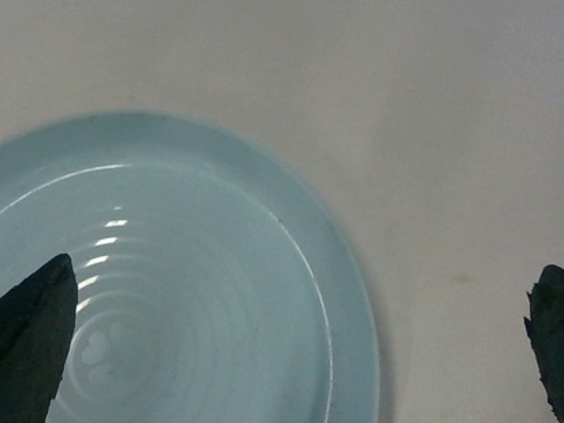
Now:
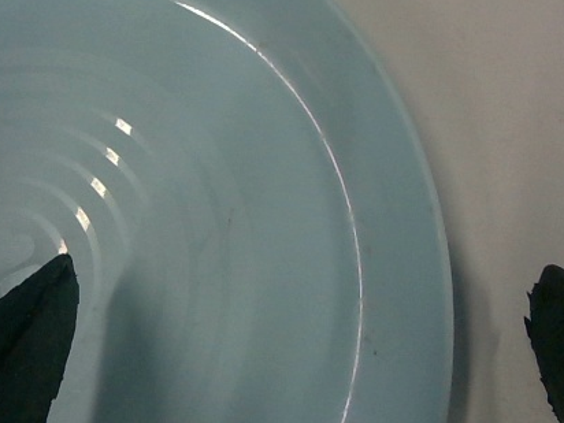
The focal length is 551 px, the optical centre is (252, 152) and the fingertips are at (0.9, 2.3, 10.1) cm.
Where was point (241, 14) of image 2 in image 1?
[269, 201]
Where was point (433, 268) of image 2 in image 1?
[370, 365]
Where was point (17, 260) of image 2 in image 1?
[126, 345]
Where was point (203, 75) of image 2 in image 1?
[243, 236]
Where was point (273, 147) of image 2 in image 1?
[284, 283]
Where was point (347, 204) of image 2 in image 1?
[325, 322]
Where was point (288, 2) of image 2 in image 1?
[298, 199]
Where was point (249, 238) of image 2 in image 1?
[267, 340]
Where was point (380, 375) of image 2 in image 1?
out of view
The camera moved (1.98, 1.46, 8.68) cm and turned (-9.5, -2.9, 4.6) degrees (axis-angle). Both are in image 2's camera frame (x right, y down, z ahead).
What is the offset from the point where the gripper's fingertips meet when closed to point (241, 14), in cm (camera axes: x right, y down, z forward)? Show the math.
Match in image 1: (269, 201)
Lens distortion: small
Corrected for the turn = (269, 201) rotated by (9.5, 2.9, -4.6) degrees = (297, 107)
Disparity in y = 107 - 14 = 93 px
Pixels from centre = 107 - 152 = -45 px
Depth = (focal length × move down - pixels from centre × move ahead) / disparity = (551 × 1.46 - (-45) × 8.68) / 93 = (804.46 - (-390.6)) / 93 = 1195.06 / 93 = 12.9 cm
Right of the camera = (x - centre x) × depth / focal length = (241 - 252) × 12.9 / 551 = -0.3 cm
Down from the camera = (y - centre y) × depth / focal length = (14 - 152) × 12.9 / 551 = -3.2 cm
From the fingertips = (right, down, depth) - fingertips = (-0.3, -3.2, 12.9) - (0.9, 2.3, 10.1) = (-1.2, -5.5, 2.8) cm
If I closed now, would that point be between the fingertips? no
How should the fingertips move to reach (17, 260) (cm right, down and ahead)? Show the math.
Match in image 1: (126, 345)
Lens distortion: small
Corrected for the turn = (126, 345) rotated by (9.5, 2.9, -4.6) degrees = (171, 254)
Disparity in x = 171 - 17 = 154 px
Pixels from centre = 171 - 252 = -81 px
Depth = (focal length × move right - pixels from centre × move ahead) / disparity = (551 × 1.98 - (-81) × 8.68) / 154 = (1090.98 - (-703.08)) / 154 = 1794.06 / 154 = 11.6 cm
Right of the camera = (x - centre x) × depth / focal length = (17 - 252) × 11.6 / 551 = -4.9 cm
Down from the camera = (y - centre y) × depth / focal length = (260 - 152) × 11.6 / 551 = 2.3 cm
From the fingertips = (right, down, depth) - fingertips = (-4.9, 2.3, 11.6) - (0.9, 2.3, 10.1) = (-5.8, 0.0, 1.5) cm
If I closed now, would that point be between the fingertips? no
